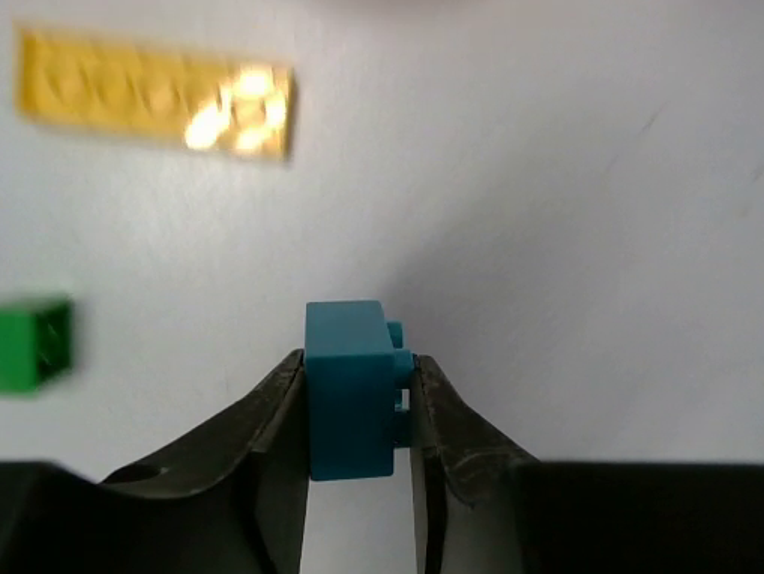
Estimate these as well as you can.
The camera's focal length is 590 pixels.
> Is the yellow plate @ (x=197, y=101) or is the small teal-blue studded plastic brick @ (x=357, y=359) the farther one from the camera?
Looks like the yellow plate.
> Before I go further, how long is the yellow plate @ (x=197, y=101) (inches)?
It comes to about 4.1 in.
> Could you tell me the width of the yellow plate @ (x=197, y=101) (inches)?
I'd estimate 1.3 in.
